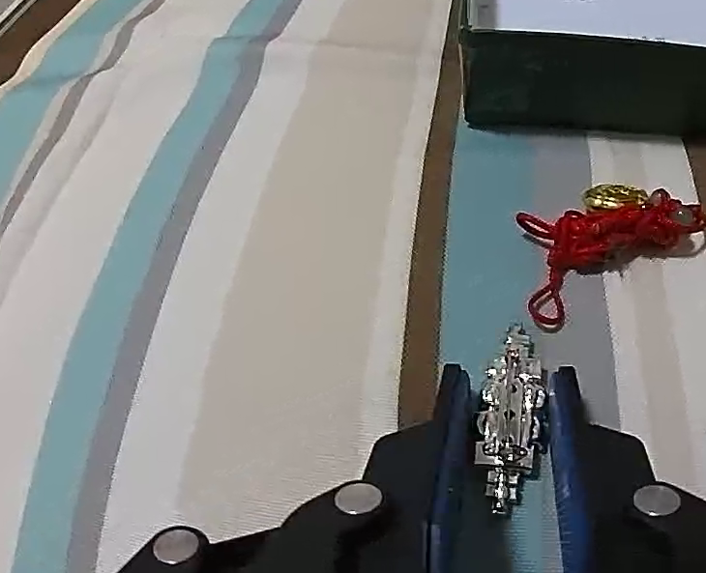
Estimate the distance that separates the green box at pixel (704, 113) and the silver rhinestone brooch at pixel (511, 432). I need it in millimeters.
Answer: 120 millimeters or so.
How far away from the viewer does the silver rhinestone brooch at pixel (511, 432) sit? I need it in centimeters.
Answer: Somewhere near 12.0 centimeters.
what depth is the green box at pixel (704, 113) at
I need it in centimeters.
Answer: 15.6 centimeters or so.
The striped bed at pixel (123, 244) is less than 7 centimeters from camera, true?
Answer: no
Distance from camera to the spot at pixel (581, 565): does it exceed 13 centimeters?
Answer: no
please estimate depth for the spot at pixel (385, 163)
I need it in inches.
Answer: Roughly 6.9 inches.
